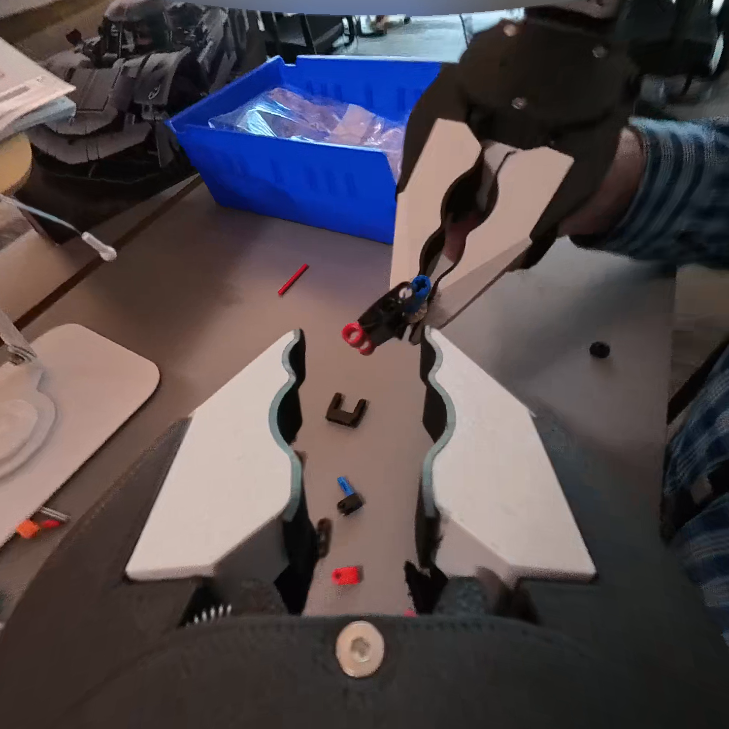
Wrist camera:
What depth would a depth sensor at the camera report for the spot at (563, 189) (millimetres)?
166 mm
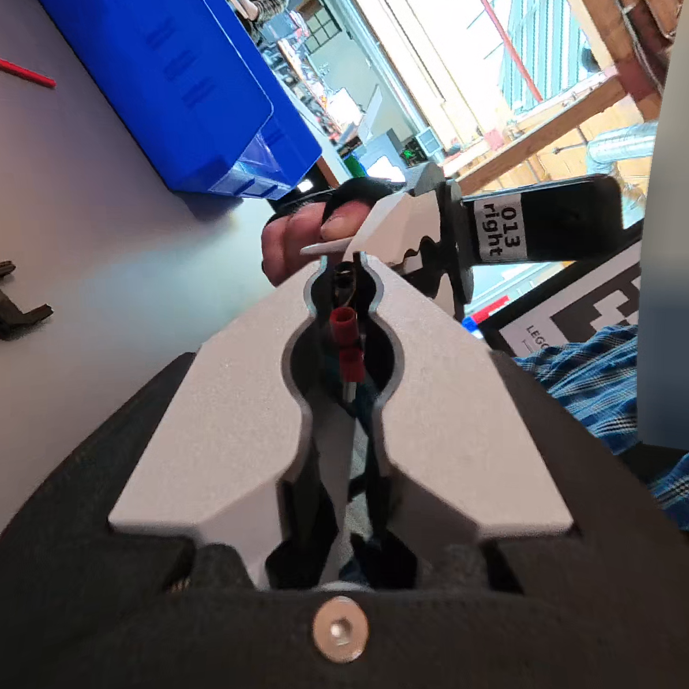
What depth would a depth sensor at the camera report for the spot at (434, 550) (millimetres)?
71 mm
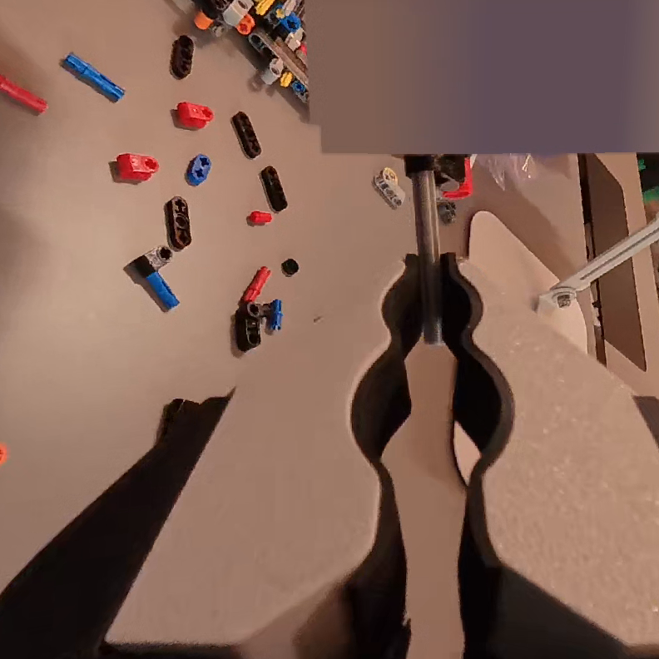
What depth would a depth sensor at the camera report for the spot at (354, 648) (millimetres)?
72 mm
